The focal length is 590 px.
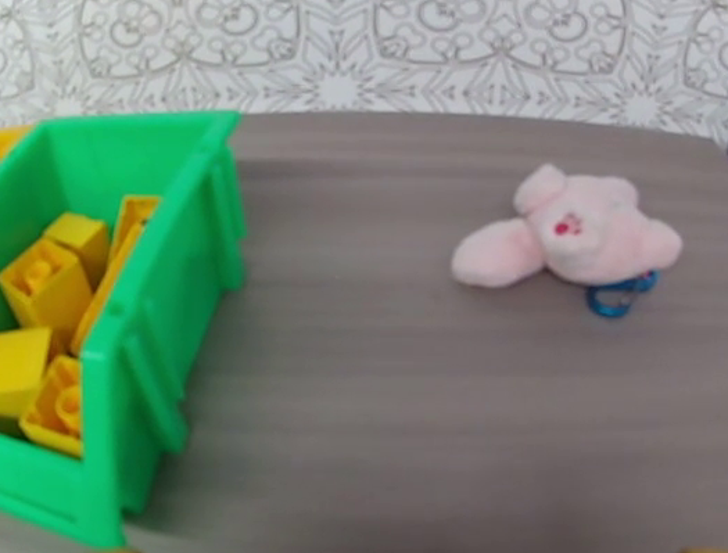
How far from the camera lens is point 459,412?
223 mm

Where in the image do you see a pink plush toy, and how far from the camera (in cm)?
(563,244), 24.4 cm

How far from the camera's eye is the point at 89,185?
273 millimetres

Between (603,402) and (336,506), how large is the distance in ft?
0.385

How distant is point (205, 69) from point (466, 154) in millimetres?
219

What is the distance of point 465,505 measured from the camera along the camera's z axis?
0.631 feet

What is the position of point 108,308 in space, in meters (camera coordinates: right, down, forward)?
(-0.077, 0.009, 0.161)

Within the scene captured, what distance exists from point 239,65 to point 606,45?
28.4cm

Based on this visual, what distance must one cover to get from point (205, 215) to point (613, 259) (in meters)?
0.178

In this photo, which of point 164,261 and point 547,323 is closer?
point 164,261

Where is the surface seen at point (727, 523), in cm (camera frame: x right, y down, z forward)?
(13.8, 9.4, 17.4)

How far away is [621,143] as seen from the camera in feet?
1.263

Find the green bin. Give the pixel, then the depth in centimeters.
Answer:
(135, 395), 17.8 centimeters

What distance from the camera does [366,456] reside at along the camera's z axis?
0.210 meters

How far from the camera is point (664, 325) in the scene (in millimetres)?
252

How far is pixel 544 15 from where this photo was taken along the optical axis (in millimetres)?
381

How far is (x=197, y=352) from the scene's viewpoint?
250 mm

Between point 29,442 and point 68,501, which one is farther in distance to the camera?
point 29,442

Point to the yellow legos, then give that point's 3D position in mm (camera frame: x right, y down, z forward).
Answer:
(42,318), at (-140, 16, 220)

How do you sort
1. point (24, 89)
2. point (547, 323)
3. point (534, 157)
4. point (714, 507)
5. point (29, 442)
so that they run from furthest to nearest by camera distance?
point (24, 89)
point (534, 157)
point (547, 323)
point (29, 442)
point (714, 507)
